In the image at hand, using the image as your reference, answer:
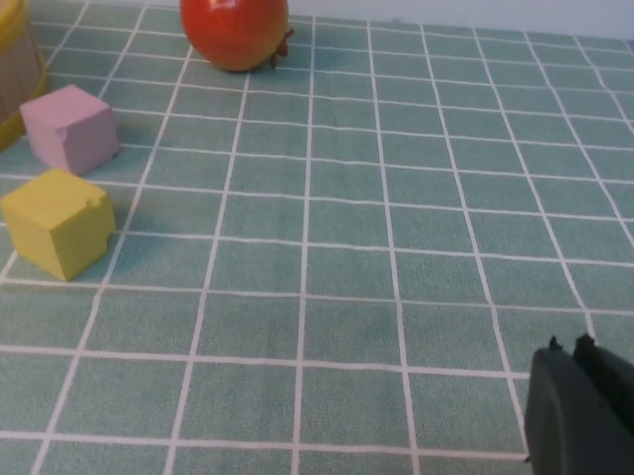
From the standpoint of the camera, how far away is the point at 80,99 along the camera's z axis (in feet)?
1.141

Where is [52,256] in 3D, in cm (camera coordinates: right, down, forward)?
(-12.2, 0.9, 28.2)

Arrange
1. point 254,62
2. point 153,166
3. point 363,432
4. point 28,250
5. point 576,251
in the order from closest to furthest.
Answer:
point 363,432 → point 28,250 → point 576,251 → point 153,166 → point 254,62

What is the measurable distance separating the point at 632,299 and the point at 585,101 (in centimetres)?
21.4

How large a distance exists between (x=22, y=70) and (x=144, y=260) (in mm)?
159

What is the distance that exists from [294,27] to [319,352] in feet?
1.131

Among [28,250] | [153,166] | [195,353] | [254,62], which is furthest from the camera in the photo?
[254,62]

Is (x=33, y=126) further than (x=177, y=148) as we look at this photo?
No

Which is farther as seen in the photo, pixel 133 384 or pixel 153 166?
pixel 153 166

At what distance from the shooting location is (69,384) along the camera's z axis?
25.1 cm

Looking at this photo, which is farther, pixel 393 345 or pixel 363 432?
pixel 393 345

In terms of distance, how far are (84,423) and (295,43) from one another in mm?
358

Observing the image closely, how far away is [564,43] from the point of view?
1.783ft

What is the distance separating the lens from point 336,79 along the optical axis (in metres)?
0.463

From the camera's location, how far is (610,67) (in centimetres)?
51.6

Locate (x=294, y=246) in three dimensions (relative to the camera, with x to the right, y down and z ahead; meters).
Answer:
(-0.012, 0.005, 0.322)

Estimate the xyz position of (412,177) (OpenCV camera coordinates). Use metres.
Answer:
(0.060, -0.038, 0.377)

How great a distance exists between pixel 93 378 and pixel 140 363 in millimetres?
19

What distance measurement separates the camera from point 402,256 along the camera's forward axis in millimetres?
322

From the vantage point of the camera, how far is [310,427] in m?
0.243

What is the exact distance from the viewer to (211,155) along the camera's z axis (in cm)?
37.7

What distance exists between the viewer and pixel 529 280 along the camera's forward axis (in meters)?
0.316

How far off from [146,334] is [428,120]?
0.256m
